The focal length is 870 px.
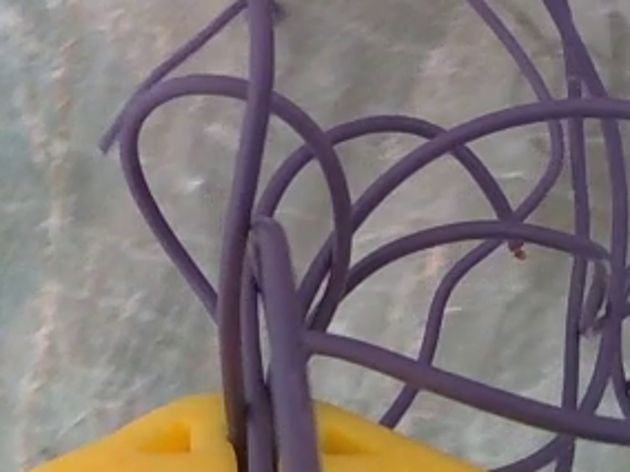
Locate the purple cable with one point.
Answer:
(435, 191)

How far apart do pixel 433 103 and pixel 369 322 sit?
42 millimetres

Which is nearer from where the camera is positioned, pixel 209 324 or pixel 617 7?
pixel 617 7

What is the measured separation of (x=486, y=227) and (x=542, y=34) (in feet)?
0.105

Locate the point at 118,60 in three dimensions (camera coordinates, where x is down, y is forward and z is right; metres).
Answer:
(-0.037, 0.176, -0.041)

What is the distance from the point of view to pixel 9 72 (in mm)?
192

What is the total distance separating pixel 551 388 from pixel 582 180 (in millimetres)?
35

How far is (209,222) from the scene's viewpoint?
0.174 metres

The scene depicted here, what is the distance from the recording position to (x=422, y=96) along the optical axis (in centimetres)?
14.8

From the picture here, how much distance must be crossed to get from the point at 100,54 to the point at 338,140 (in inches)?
2.38

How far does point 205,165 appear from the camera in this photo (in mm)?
172

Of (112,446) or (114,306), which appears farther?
(114,306)

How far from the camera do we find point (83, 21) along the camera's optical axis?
179 mm

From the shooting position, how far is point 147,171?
17.9 centimetres

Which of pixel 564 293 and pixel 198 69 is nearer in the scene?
pixel 564 293

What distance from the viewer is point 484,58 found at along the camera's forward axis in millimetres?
141

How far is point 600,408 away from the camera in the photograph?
0.146m

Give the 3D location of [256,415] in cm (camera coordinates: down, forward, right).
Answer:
(1.6, 8.3, -0.6)
